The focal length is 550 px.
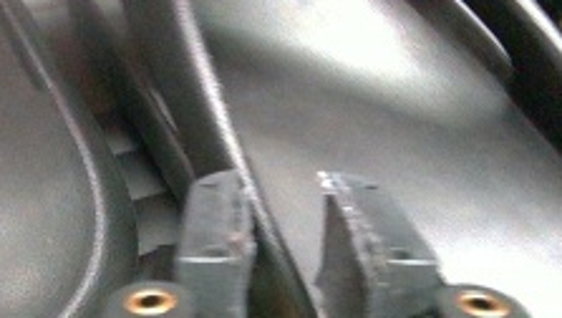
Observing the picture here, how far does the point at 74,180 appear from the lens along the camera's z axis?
0.435ft

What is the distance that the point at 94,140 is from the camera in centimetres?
14.0

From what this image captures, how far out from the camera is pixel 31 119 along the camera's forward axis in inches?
5.51

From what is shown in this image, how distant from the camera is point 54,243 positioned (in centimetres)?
12.5

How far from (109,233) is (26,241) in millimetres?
20

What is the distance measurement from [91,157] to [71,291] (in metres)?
0.035

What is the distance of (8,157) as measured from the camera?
0.135m

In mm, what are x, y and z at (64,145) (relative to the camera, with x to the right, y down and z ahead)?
(-56, -4, 137)

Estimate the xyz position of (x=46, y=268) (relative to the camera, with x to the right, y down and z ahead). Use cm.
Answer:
(-5.5, 2.5, 12.2)

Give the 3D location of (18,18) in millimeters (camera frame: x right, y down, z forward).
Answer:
(-73, -39, 149)

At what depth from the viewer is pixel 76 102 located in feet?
0.475

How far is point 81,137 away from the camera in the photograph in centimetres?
13.8

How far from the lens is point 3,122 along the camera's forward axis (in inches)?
5.49

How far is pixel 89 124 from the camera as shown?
142mm
